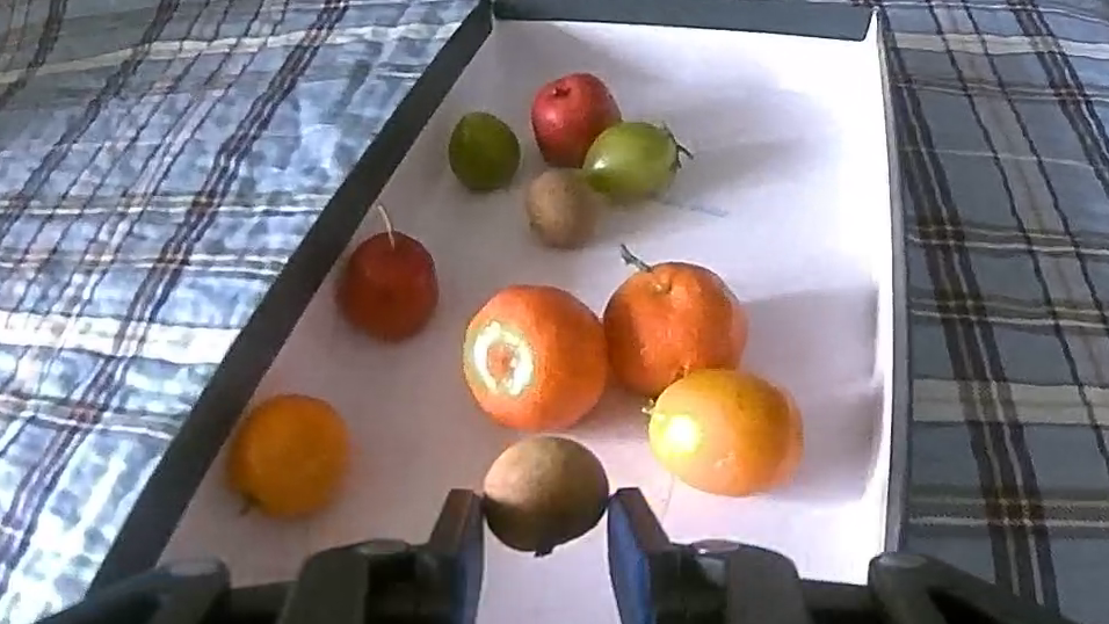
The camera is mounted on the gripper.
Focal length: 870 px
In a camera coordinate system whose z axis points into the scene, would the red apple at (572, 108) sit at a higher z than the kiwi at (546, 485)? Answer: yes
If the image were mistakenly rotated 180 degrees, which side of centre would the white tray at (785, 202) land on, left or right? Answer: left
